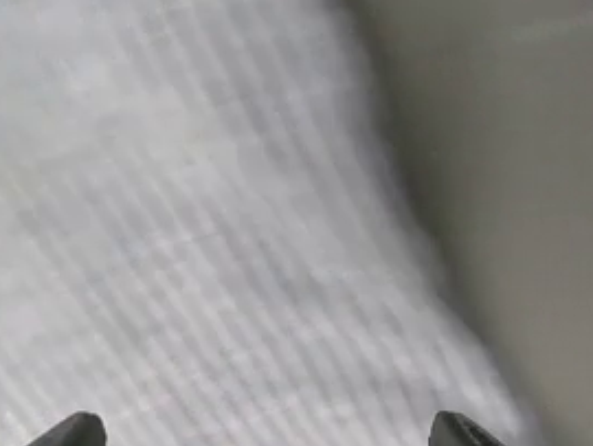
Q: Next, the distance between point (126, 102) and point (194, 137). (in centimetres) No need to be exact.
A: 2 centimetres.
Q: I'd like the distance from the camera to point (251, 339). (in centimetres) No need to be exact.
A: 21 centimetres.
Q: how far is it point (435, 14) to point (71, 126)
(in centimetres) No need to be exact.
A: 9 centimetres.
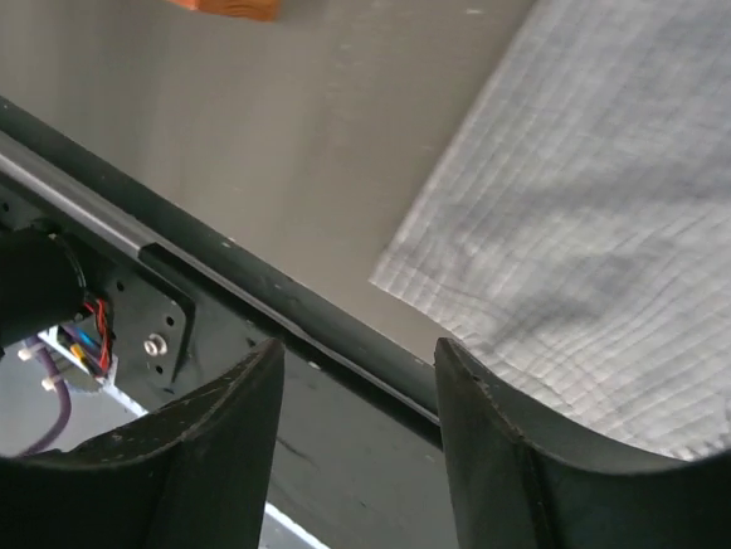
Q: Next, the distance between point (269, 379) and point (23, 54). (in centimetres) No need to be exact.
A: 28 centimetres.
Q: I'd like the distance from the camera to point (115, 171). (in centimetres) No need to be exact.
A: 29 centimetres.
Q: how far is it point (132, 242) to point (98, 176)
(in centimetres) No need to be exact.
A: 5 centimetres.
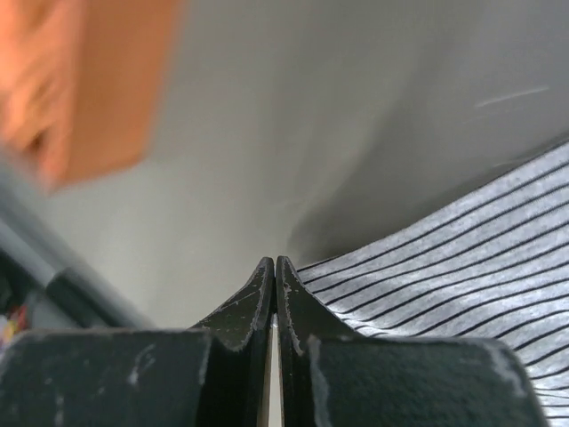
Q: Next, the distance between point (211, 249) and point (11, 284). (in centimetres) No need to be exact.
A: 22 centimetres.
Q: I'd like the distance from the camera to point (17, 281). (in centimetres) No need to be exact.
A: 29 centimetres.
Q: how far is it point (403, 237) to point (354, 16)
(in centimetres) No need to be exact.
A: 8 centimetres.
